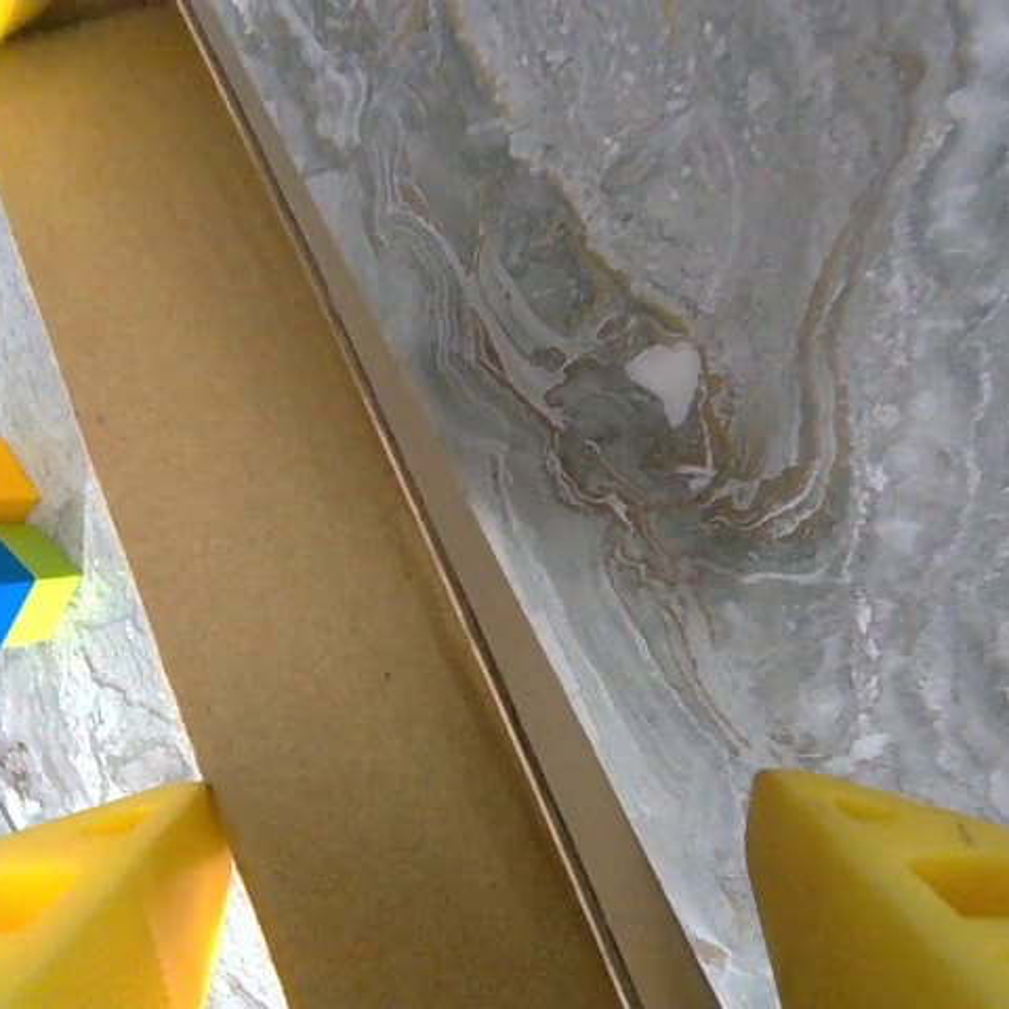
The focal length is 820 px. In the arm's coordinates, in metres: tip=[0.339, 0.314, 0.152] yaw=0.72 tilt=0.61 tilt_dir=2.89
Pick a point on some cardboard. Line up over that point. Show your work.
Cardboard: pixel (392, 841)
Spot straight below the gripper: (491, 816)
Gap right in the picture ≈ -0.010 m
Gap up in the picture ≈ -0.002 m
Picture right, in the arm's axes = (cos(yaw), sin(yaw)) = (cos(0.72), sin(0.72)) = (0.752, 0.659)
Picture up, in the arm's axes = (-sin(yaw), cos(yaw)) = (-0.659, 0.752)
Move = gap right · picture right + gap up · picture up = -0.010 · (0.752, 0.659) + (-0.002) · (-0.659, 0.752) = (-0.006, -0.008) m
New position = tip + move = (0.339, 0.314) + (-0.006, -0.008) = (0.333, 0.306) m
Length of the move = √((-0.006)² + (-0.008)²) = 0.010 m
Lined up before the move (within 0.02 m)? 0.010 < 0.02, so yes
